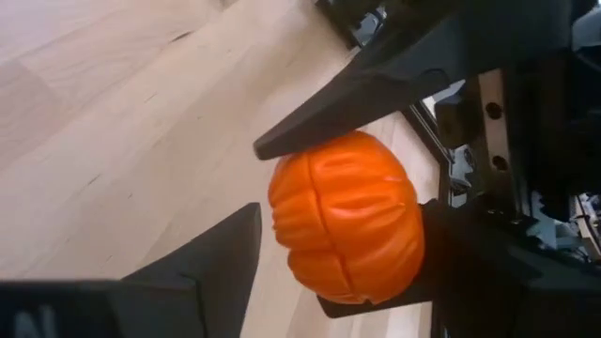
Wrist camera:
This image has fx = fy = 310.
Prompt: How close are the fingertips to the orange toy pumpkin near x=346, y=218, distance-wise?
A: 15 mm B: 29 mm C: 7 mm
Response: B: 29 mm

